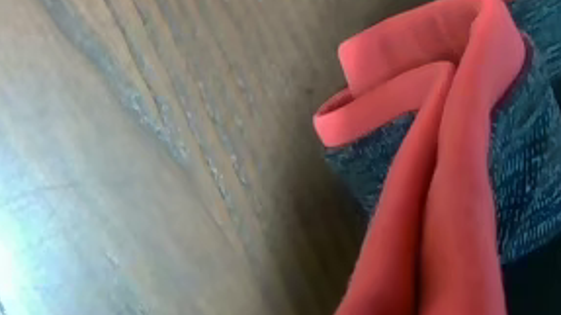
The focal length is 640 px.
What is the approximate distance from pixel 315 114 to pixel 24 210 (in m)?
0.095

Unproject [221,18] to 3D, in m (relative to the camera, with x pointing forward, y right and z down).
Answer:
(0.223, -0.019, -0.048)

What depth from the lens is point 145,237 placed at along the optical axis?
0.723ft

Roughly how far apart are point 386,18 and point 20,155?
5.13 inches

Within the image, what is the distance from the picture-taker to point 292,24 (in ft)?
0.744

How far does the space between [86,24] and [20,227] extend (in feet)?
0.218

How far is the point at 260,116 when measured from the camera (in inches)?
8.88

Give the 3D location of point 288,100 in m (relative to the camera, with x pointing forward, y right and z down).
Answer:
(0.227, 0.004, -0.020)

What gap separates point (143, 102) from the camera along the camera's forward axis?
0.719ft

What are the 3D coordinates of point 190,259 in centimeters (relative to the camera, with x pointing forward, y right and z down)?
(22.3, -2.8, 3.3)

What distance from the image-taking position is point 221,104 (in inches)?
8.79

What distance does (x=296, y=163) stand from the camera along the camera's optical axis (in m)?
0.228

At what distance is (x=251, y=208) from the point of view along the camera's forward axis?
22.6 cm

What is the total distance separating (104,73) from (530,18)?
162mm

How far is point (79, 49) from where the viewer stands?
0.706 feet

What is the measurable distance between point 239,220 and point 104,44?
73 mm

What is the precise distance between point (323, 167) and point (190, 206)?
0.154ft

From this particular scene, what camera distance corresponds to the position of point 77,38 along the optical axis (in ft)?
0.706
